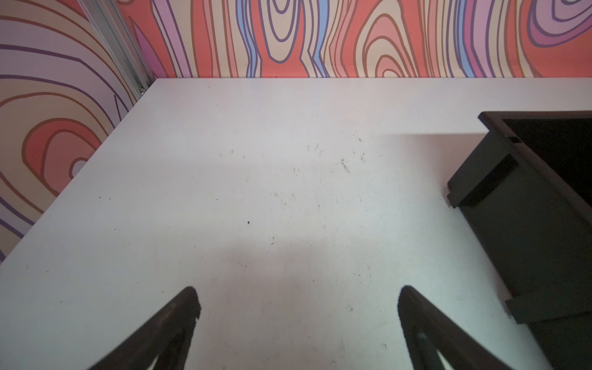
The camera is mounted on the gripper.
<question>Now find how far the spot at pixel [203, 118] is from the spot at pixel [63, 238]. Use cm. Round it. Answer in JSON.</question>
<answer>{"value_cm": 19}</answer>
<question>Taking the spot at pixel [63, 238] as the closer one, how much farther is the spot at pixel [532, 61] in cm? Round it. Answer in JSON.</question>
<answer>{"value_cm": 21}</answer>
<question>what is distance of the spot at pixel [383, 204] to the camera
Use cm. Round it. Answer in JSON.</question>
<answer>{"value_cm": 21}</answer>
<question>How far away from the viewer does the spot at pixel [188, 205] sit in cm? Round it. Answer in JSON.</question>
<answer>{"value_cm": 21}</answer>
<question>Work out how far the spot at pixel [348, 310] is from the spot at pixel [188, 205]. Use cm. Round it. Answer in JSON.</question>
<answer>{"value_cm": 17}</answer>
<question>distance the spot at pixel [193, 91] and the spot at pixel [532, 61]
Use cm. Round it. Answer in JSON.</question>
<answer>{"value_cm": 63}</answer>
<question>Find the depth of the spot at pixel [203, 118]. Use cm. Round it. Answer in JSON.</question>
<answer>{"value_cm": 30}</answer>
